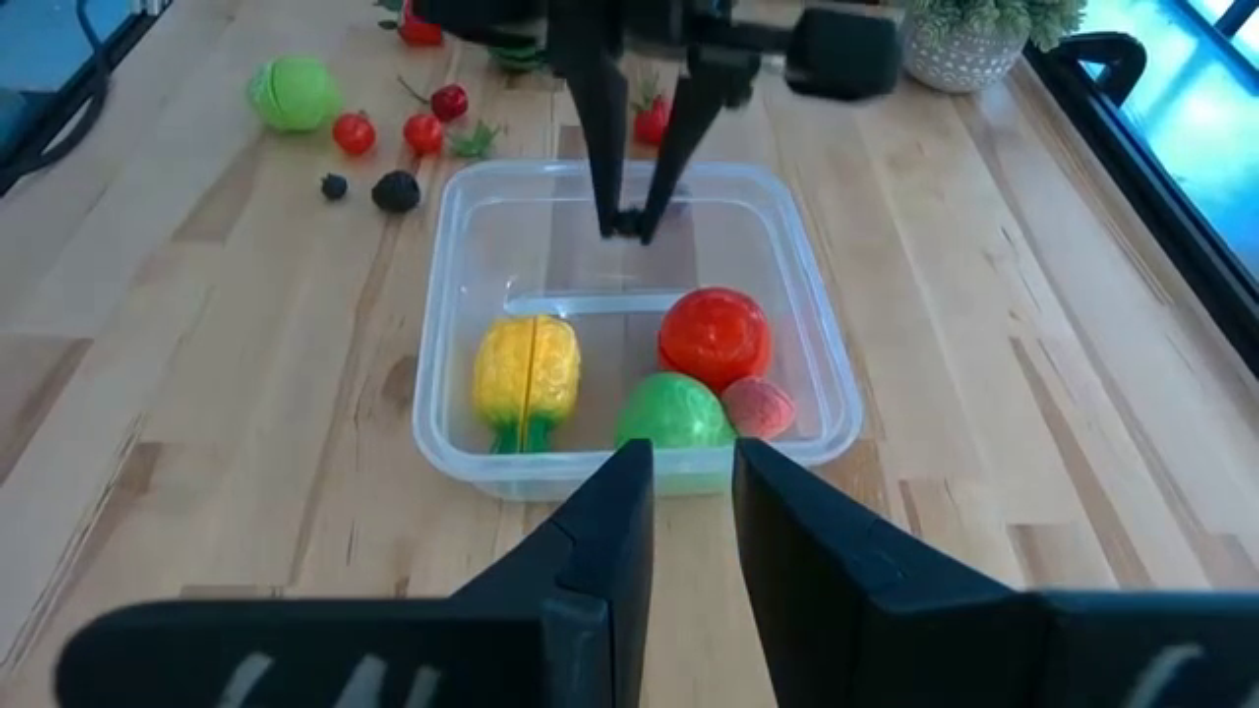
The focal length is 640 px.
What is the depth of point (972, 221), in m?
0.417
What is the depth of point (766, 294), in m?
0.320
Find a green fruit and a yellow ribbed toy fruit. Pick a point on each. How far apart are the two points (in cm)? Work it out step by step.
Green fruit: pixel (671, 413), depth ~ 25.7 cm
Yellow ribbed toy fruit: pixel (526, 356), depth ~ 27.3 cm
Gap in the image plane ~ 6.5 cm
Depth gap = 27.3 - 25.7 = 1.6 cm
Total distance = sqrt(gap in the image plane**2 + depth gap**2) = sqrt(6.5**2 + 1.6**2) = 6.7 cm
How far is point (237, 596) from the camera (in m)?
0.239
